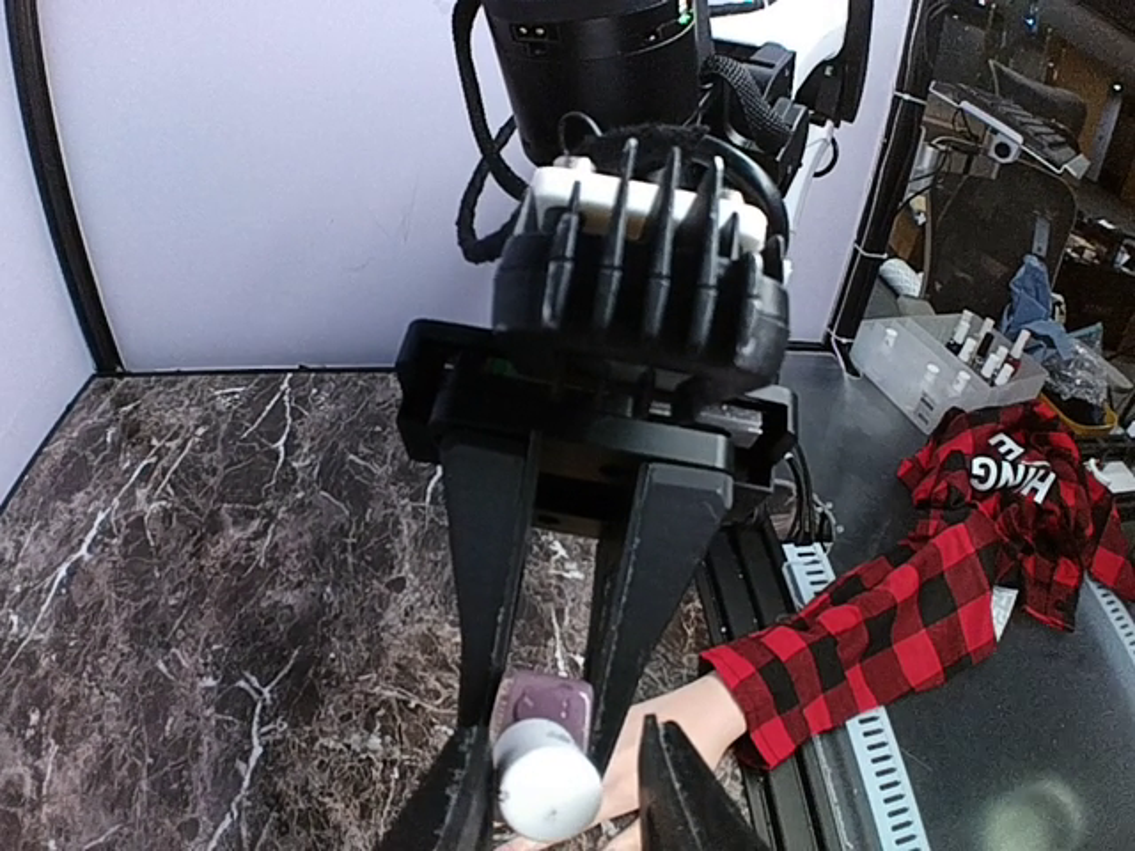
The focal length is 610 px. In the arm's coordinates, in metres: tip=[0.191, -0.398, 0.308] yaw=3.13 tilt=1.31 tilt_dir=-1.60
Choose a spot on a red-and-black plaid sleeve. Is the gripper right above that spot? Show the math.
Red-and-black plaid sleeve: pixel (905, 621)
Where the gripper would land: (567, 750)
Gap right in the image ≈ 0.292 m
Gap up in the image ≈ 0.187 m
Image right, in the arm's axes = (cos(yaw), sin(yaw)) = (cos(3.13), sin(3.13)) = (-1.000, 0.012)
Image up, in the arm's axes = (-sin(yaw), cos(yaw)) = (-0.012, -1.000)
Move = gap right * image right + gap up * image up = 0.292 * (-1.000, 0.012) + 0.187 * (-0.012, -1.000) = (-0.294, -0.183) m
New position = tip + move = (0.191, -0.398) + (-0.294, -0.183) = (-0.103, -0.581) m
Length of the move = sqrt((-0.294)^2 + (-0.183)^2) = 0.346 m
Lined up (within 0.02 m)? 0.346 >= 0.02, so no
